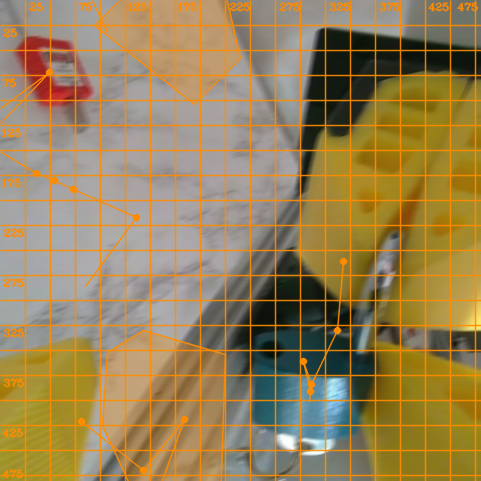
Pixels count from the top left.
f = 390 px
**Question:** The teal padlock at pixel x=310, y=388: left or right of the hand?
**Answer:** Right

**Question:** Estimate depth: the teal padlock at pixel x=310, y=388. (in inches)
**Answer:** 3.0 inches

